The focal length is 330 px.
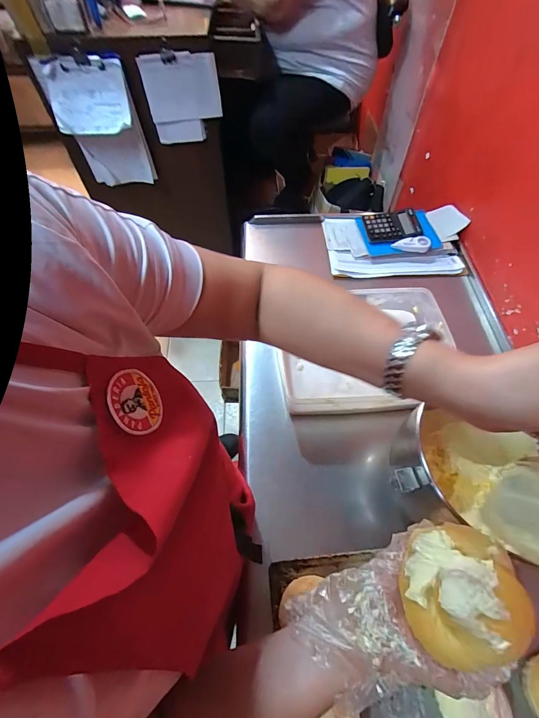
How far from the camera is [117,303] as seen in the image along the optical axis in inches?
9.23

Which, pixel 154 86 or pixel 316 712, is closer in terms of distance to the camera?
pixel 316 712

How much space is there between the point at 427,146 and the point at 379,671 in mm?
1301

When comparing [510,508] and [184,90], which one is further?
[184,90]

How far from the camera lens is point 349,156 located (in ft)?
5.002

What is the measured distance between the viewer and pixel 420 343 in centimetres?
26.2

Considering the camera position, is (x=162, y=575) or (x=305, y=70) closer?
(x=162, y=575)

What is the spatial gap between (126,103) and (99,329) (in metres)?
1.133

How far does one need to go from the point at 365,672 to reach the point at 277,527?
0.337m

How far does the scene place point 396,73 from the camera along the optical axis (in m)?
1.157

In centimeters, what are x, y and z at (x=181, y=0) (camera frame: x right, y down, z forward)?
(-28.0, -114.3, 104.2)

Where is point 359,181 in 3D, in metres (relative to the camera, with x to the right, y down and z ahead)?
(0.384, -0.757, 1.398)

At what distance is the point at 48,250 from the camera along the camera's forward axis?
19.7 cm

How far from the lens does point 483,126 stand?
0.841 meters

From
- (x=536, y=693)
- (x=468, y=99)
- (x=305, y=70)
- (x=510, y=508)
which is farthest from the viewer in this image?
(x=305, y=70)

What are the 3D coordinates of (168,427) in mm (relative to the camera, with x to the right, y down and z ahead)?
(-79, 53, 256)

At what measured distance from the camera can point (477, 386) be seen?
22.8 centimetres

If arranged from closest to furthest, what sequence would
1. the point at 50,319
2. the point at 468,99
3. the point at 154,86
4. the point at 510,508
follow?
the point at 50,319, the point at 510,508, the point at 468,99, the point at 154,86

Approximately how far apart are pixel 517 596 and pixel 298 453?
0.408 metres

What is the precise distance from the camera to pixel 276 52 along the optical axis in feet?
3.706

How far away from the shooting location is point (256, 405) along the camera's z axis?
0.667 metres

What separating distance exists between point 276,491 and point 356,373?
38.6 centimetres

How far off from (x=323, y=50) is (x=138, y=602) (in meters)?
1.501
